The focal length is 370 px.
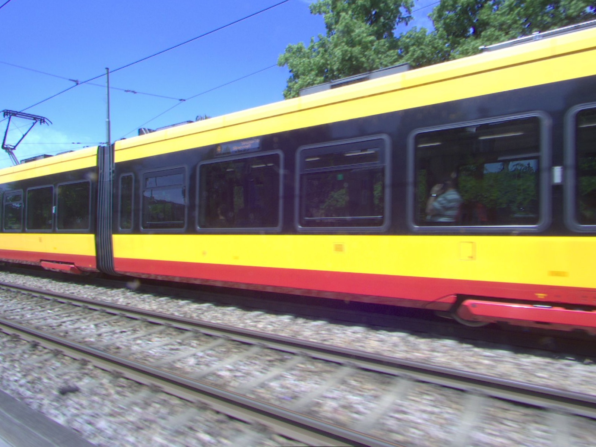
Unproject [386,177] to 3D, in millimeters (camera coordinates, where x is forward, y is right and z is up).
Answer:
(7460, 1837, 918)

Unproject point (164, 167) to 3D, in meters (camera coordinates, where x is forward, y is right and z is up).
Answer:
(7.64, -2.71, 1.11)

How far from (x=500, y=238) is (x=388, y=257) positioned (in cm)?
137

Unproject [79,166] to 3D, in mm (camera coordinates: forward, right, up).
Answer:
(9722, -5580, 1407)

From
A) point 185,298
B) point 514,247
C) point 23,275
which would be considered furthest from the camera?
point 23,275

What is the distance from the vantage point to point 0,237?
12.9 metres

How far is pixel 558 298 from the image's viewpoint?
12.3ft

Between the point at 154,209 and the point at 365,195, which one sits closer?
the point at 365,195

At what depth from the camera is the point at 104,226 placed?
29.3 ft

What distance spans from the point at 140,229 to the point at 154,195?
76 cm

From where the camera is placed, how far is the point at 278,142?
19.8 feet

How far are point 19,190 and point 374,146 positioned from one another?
39.4 ft

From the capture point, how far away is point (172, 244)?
746 cm

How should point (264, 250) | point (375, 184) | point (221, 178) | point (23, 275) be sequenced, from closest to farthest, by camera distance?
point (264, 250) < point (221, 178) < point (375, 184) < point (23, 275)

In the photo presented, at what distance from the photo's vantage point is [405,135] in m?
4.76

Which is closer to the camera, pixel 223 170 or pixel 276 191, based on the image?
pixel 223 170

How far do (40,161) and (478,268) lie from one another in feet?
39.9

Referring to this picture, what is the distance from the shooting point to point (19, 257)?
12.0 m

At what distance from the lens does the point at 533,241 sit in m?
4.17

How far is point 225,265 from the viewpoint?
6.57 meters

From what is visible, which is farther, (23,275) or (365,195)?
(23,275)

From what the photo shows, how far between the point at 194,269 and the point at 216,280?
60cm

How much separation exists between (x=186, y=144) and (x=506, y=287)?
19.7 ft
